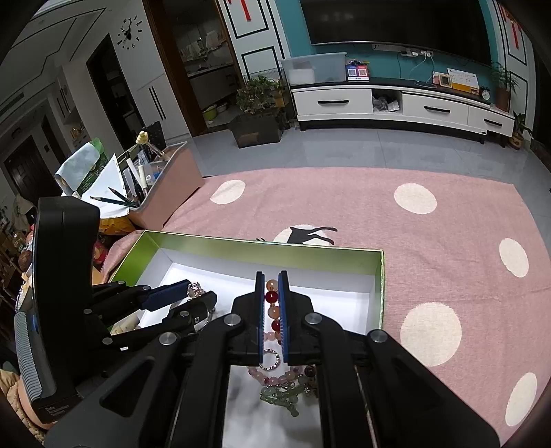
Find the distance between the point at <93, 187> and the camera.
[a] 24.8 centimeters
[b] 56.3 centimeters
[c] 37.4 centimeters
[c]
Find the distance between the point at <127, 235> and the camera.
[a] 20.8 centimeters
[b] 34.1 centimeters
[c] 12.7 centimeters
[b]
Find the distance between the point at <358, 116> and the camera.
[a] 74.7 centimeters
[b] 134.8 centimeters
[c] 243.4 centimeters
[b]
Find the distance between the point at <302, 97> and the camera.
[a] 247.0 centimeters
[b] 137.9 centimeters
[b]
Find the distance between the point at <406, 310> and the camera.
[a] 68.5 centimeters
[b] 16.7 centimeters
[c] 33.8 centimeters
[b]
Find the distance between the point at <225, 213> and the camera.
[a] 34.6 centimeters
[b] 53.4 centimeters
[a]
